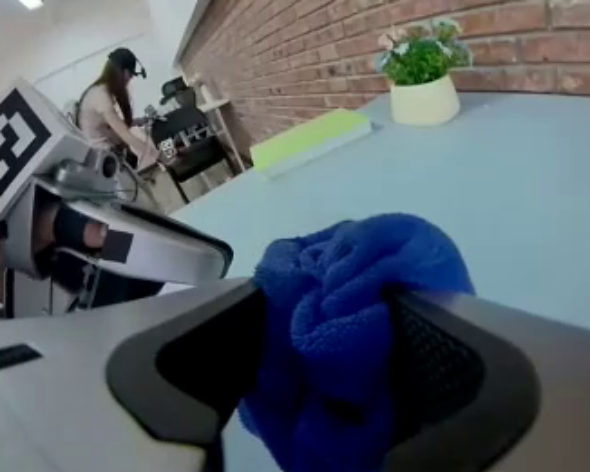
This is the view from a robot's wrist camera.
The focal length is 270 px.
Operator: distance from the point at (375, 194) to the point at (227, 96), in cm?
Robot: ~227.5 centimetres
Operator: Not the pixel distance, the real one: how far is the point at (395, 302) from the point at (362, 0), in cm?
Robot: ~75.8 centimetres
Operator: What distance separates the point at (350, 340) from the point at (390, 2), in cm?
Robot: ~70.4 centimetres
